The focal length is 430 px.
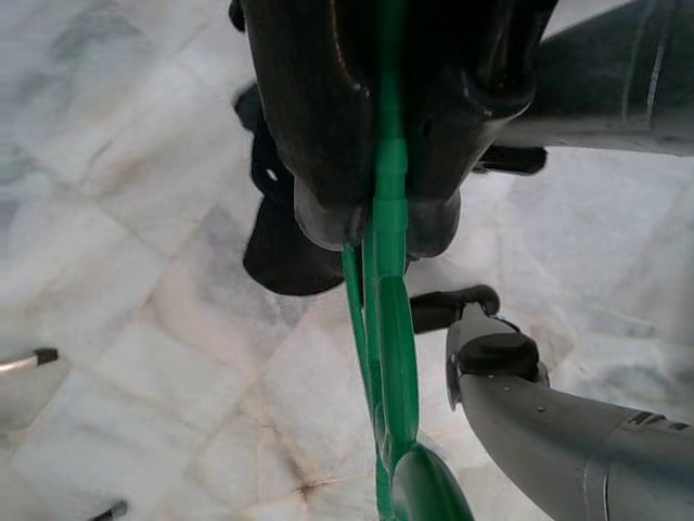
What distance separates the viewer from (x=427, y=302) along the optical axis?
0.738 metres

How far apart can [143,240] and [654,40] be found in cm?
73.6

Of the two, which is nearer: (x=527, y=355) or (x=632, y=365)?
(x=527, y=355)

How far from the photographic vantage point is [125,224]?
0.739 m

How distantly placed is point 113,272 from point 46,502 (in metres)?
0.487

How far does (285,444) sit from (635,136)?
29.63 inches

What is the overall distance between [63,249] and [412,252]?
82.9 cm

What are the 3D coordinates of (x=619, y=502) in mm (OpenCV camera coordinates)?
(145, 127, 227)

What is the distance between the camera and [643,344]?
2.580 ft

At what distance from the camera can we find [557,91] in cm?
27.1

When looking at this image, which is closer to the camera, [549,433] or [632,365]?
[549,433]

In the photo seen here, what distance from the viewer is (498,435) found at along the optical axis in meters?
0.330

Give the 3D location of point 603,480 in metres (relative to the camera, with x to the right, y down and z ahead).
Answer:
(0.143, 0.120, 0.237)

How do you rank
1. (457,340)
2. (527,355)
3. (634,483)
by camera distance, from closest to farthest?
1. (634,483)
2. (527,355)
3. (457,340)

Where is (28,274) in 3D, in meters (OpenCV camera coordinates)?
(-0.563, 0.016, 0.748)

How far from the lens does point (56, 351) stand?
30.36 inches

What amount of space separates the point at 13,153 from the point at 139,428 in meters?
0.529

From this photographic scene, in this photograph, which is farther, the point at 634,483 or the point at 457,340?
the point at 457,340

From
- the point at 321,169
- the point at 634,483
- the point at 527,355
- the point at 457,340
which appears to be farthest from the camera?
the point at 457,340

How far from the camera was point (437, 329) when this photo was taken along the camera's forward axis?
2.449 ft

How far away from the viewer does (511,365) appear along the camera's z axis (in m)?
0.393

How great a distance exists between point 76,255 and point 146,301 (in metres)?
0.144

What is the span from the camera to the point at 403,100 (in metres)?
0.061
